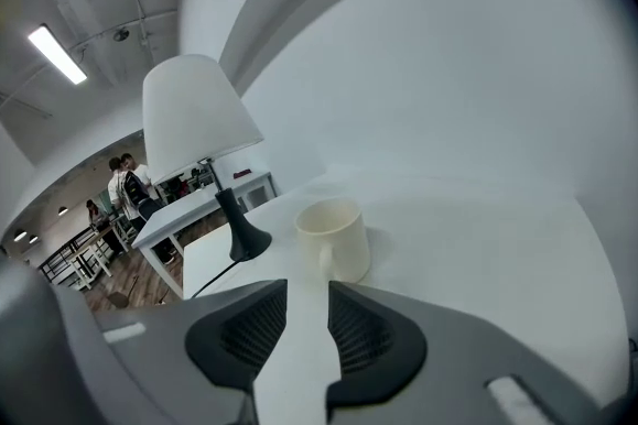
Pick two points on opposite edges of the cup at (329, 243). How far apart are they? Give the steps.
Real size ≈ 6.6 cm
Edges: (309, 249), (366, 234)
Apparent size = √((366 - 309)² + (249 - 234)²) = 59 px
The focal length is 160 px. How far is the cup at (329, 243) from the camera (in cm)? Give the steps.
Depth = focal length · real size / apparent size = 160 · 6.6 / 59 = 17.9 cm
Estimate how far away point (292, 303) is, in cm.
19.0
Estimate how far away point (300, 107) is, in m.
0.619
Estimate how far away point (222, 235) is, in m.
0.419
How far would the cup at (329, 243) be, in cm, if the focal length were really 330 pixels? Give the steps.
Depth = focal length · real size / apparent size = 330 · 6.6 / 59 = 36.9 cm
